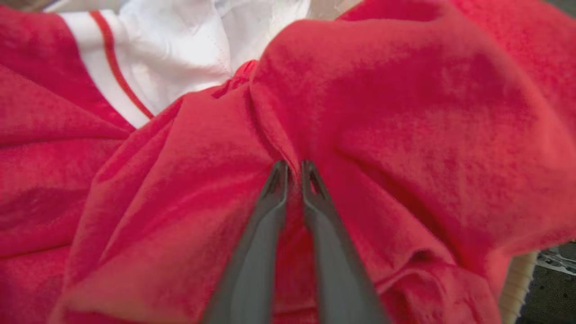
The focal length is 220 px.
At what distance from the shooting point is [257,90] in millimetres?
98

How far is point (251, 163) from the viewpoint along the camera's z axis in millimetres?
99

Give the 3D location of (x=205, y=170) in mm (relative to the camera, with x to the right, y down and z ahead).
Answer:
(-36, 7, 95)

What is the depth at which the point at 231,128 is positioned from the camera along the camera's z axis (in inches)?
3.98

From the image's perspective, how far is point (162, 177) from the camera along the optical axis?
0.088 metres

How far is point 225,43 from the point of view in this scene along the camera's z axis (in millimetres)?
126

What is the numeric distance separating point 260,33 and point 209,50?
3.8 centimetres

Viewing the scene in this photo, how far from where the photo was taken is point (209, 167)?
0.095 meters

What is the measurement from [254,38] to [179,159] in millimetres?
94

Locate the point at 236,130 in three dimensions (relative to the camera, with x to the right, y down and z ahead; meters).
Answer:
(-0.024, -0.011, 0.101)

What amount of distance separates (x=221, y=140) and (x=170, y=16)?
0.063 m

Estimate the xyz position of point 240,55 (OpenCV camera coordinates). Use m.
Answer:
(-0.031, -0.064, 0.142)

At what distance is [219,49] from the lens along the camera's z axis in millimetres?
123

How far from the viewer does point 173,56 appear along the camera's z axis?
0.106 metres

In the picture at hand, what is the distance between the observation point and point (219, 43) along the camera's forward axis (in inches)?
4.80
